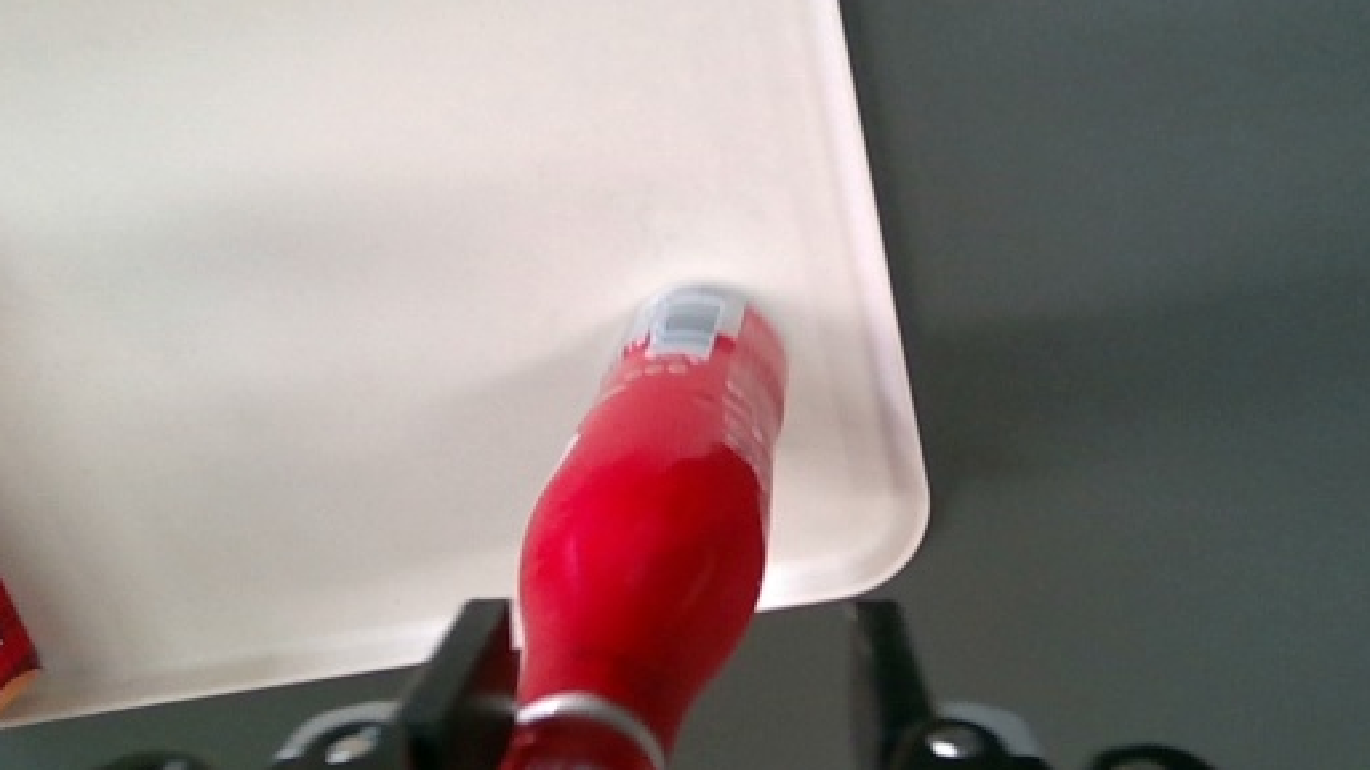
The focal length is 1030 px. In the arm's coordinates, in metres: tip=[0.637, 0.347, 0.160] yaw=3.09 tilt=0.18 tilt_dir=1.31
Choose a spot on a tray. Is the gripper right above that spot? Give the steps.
Tray: at (350, 110)
Where the gripper would land: (675, 600)
Gap right in the picture ≈ -0.106 m
Gap up in the picture ≈ 0.063 m
Picture right, in the arm's axes = (cos(yaw), sin(yaw)) = (cos(3.09), sin(3.09)) = (-0.999, 0.052)
Picture up, in the arm's axes = (-sin(yaw), cos(yaw)) = (-0.052, -0.999)
Move = gap right × picture right + gap up × picture up = -0.106 × (-0.999, 0.052) + 0.063 × (-0.052, -0.999) = (0.103, -0.068) m
New position = tip + move = (0.637, 0.347) + (0.103, -0.068) = (0.740, 0.279) m
Distance to move = √(0.103² + (-0.068)²) = 0.123 m
Lined up (within 0.02 m)? 0.123 ≥ 0.02, so no
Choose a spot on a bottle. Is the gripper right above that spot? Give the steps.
Bottle: at (654, 552)
Where the gripper would land: (675, 600)
Gap right in the picture ≈ -0.004 m
Gap up in the picture ≈ 0.004 m
Picture right, in the arm's axes = (cos(yaw), sin(yaw)) = (cos(3.09), sin(3.09)) = (-0.999, 0.052)
Picture up, in the arm's axes = (-sin(yaw), cos(yaw)) = (-0.052, -0.999)
Move = gap right × picture right + gap up × picture up = -0.004 × (-0.999, 0.052) + 0.004 × (-0.052, -0.999) = (0.004, -0.004) m
New position = tip + move = (0.637, 0.347) + (0.004, -0.004) = (0.641, 0.343) m
Distance to move = √(0.004² + (-0.004)²) = 0.006 m
Lined up (within 0.02 m)? 0.006 < 0.02, so yes
